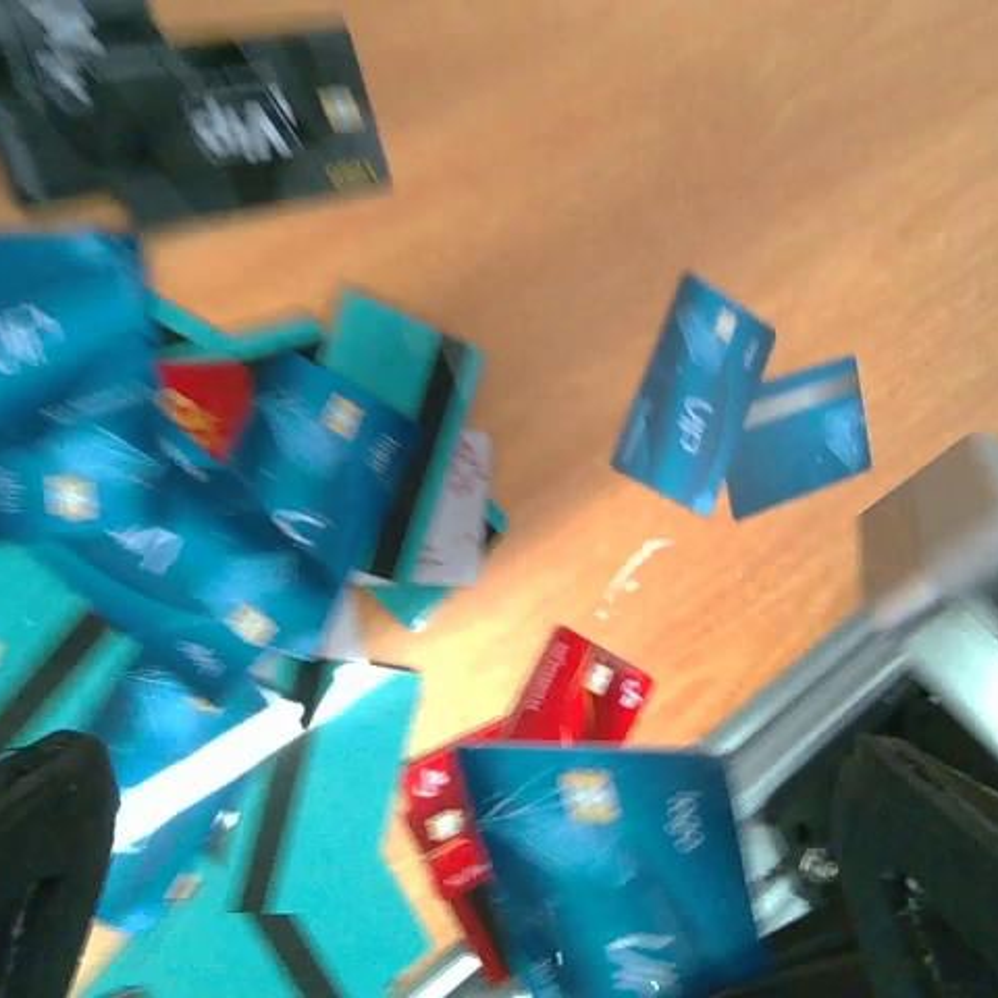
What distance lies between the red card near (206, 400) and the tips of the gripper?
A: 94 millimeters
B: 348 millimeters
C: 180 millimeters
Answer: C
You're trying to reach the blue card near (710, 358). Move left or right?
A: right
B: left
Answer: A
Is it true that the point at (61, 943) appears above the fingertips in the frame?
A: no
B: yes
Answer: A
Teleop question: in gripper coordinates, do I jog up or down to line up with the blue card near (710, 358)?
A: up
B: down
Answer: B
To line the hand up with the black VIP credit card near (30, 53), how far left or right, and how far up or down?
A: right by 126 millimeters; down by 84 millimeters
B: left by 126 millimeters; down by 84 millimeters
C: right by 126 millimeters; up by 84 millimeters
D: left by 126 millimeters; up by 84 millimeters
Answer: D
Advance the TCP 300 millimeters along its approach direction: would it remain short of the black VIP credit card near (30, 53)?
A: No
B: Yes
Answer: A
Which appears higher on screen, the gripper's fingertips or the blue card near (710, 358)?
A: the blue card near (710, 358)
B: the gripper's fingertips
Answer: A
